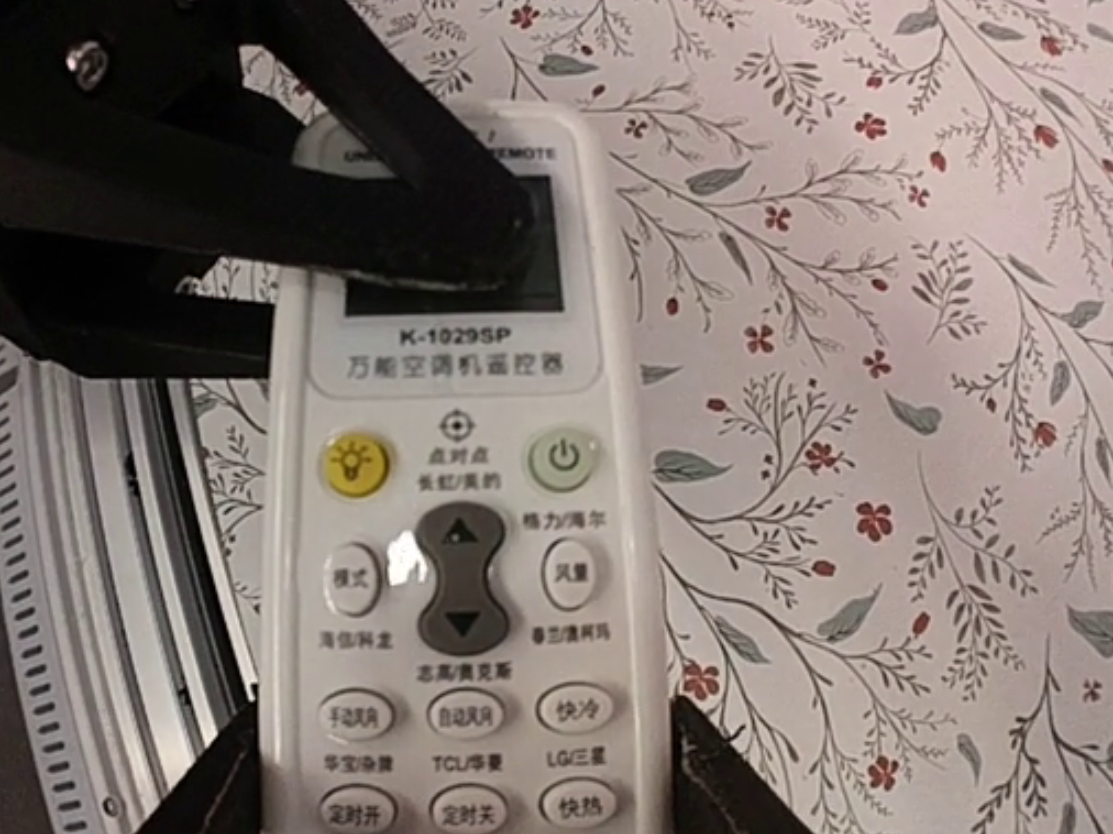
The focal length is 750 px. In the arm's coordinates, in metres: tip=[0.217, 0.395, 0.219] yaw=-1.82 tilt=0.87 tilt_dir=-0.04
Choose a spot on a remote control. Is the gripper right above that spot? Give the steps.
Remote control: at (467, 718)
Going straight down, the gripper lands at: (468, 736)
Gap right in the image ≈ 0.003 m
Gap up in the image ≈ 0.004 m
Image right, in the arm's axes = (cos(yaw), sin(yaw)) = (cos(-1.82), sin(-1.82)) = (-0.247, -0.969)
Image up, in the arm's axes = (-sin(yaw), cos(yaw)) = (0.969, -0.247)
Move = gap right · image right + gap up · image up = 0.003 · (-0.247, -0.969) + 0.004 · (0.969, -0.247) = (0.003, -0.004) m
New position = tip + move = (0.217, 0.395) + (0.003, -0.004) = (0.220, 0.391) m
Length of the move = √(0.003² + (-0.004)²) = 0.005 m
Lined up (within 0.02 m)? 0.005 < 0.02, so yes
